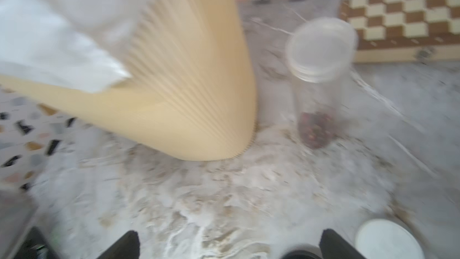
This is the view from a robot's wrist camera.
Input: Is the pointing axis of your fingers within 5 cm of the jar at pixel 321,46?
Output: no
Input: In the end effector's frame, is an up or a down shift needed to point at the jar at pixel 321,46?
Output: up
